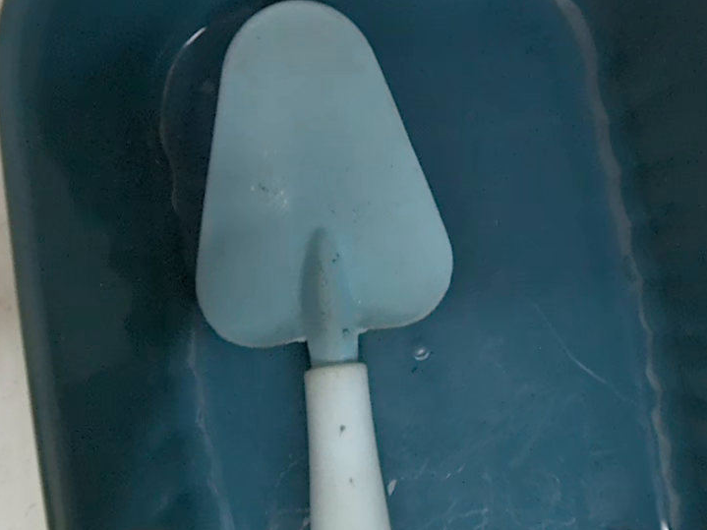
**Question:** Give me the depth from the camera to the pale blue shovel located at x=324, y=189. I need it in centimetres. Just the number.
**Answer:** 19.2

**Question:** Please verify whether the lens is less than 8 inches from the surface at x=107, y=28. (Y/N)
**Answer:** Y

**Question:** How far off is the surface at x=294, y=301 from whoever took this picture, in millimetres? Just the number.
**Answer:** 192

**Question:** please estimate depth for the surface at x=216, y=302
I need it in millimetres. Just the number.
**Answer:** 192

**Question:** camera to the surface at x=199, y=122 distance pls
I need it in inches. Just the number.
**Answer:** 7.8

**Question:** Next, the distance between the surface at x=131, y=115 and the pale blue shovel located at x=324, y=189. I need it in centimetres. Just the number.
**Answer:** 5.8

